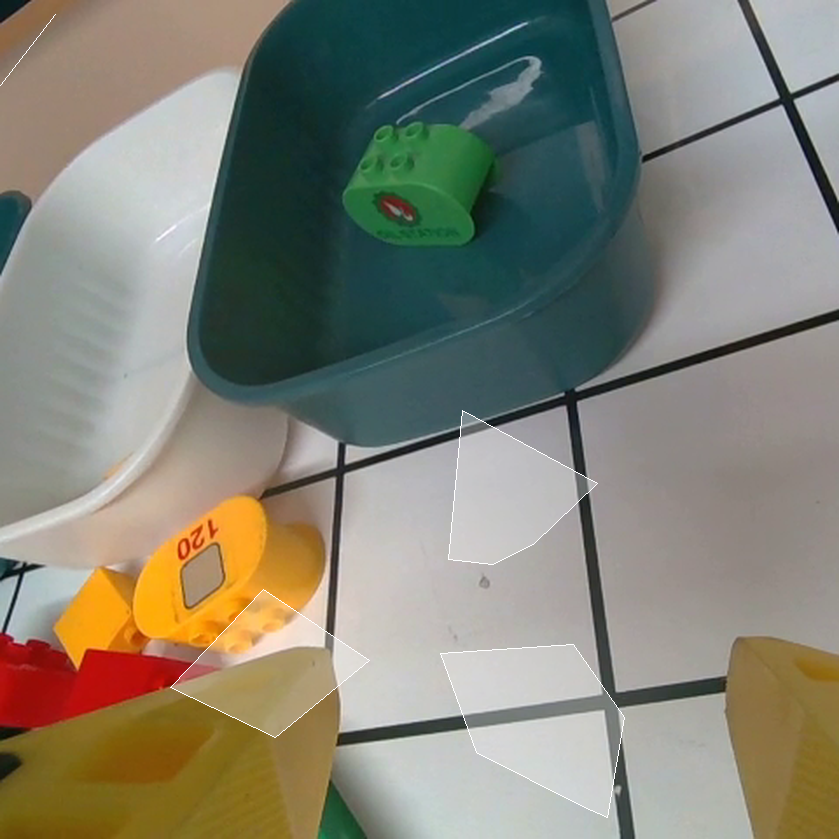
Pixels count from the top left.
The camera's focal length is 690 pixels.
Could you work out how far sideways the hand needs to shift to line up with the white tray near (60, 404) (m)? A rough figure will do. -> 0.24 metres left.
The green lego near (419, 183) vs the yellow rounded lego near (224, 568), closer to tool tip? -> The yellow rounded lego.
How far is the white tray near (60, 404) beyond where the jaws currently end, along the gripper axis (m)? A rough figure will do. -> Approximately 0.25 metres.
